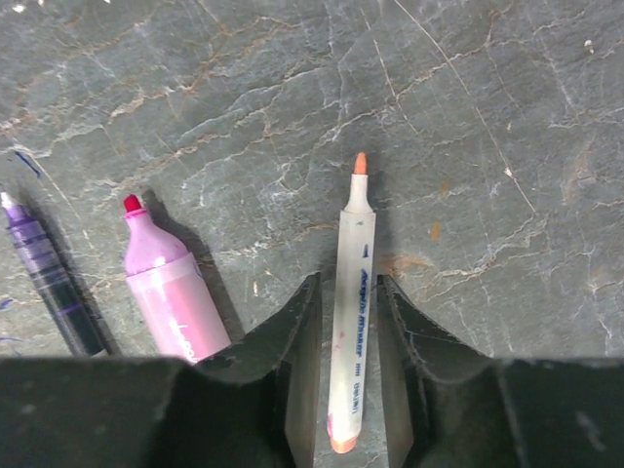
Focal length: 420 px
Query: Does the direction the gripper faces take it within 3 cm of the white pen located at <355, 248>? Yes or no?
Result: yes
